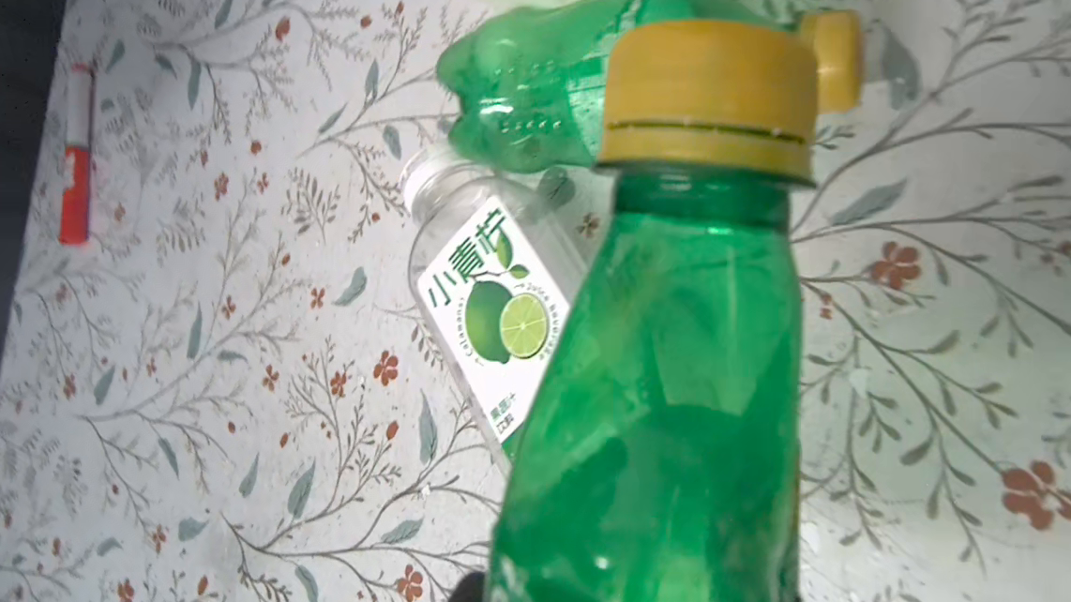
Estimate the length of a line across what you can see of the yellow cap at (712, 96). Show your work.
Actual size ~ 2.8 cm
Edge pixels: (607, 87), (816, 106)
Size in pixels = sqrt((816 - 607)**2 + (106 - 87)**2) = 210 px
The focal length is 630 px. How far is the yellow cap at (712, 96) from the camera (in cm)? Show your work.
Distance = focal length * actual size / size in pixels = 630 * 2.8 / 210 = 8.4 cm
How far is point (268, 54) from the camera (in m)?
0.415
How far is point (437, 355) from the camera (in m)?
0.308
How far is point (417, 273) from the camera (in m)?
0.266
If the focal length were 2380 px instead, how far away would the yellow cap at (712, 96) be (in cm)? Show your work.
Distance = focal length * actual size / size in pixels = 2380 * 2.8 / 210 = 31.7 cm
